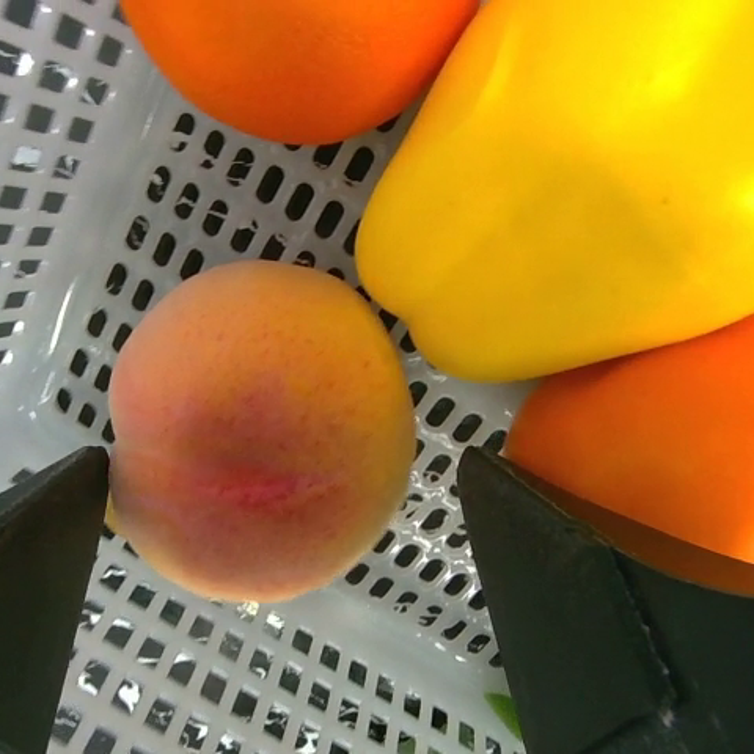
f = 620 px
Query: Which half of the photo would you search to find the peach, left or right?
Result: left
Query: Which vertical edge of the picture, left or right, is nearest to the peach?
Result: left
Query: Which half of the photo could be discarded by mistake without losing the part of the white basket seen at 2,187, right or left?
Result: right
